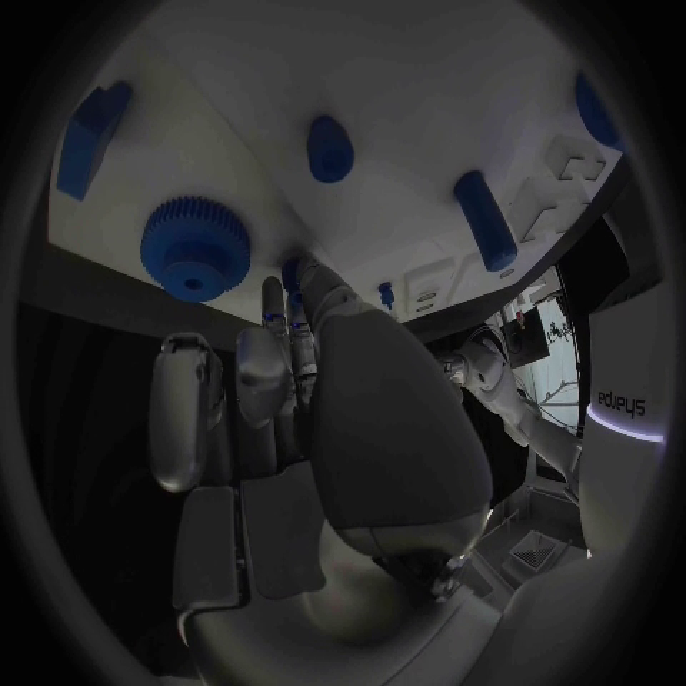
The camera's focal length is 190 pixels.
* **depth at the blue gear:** 7.1 centimeters
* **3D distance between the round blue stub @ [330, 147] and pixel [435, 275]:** 16.4 centimeters
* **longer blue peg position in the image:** [488, 219]
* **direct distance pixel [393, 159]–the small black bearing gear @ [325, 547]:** not visible
